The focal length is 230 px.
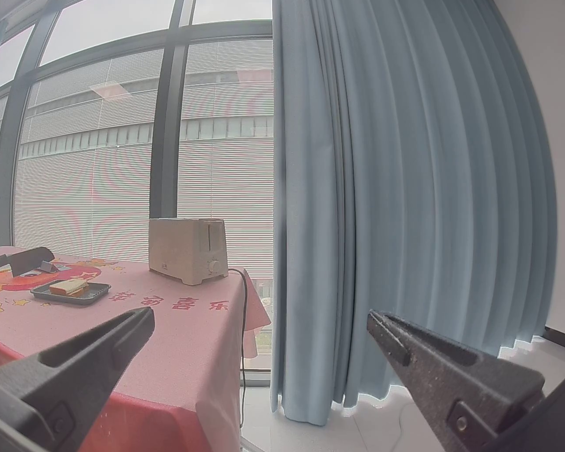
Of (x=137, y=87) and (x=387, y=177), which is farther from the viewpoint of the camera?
(x=137, y=87)

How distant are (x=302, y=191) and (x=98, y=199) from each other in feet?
3.730

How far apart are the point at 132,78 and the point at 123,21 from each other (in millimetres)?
576

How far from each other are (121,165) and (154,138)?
0.975ft

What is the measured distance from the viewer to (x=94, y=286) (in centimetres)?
41.2

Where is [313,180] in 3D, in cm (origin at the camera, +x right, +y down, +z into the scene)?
(11.6, -16.8, 83.7)

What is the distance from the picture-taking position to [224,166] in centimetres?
106.6

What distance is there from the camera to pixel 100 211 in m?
1.071

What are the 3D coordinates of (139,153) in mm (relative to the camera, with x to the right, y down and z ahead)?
(-767, -381, 1062)

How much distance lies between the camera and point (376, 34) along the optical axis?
34.31 inches

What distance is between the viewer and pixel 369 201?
0.902 meters

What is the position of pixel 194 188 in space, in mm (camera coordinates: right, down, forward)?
(-431, -182, 1066)

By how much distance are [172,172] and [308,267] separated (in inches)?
30.78

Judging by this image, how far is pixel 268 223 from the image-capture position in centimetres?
109.1

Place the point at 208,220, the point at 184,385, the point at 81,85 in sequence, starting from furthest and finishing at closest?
the point at 81,85 > the point at 208,220 > the point at 184,385

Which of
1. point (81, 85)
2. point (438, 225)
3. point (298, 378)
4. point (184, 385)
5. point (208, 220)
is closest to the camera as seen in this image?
point (184, 385)

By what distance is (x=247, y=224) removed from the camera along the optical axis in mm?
1088

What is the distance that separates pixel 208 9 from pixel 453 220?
1.830m

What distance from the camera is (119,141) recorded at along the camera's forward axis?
105.1 cm

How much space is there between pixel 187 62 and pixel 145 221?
918 millimetres

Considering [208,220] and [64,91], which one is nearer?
[208,220]

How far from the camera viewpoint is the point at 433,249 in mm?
951

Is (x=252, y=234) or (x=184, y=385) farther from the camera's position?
(x=252, y=234)
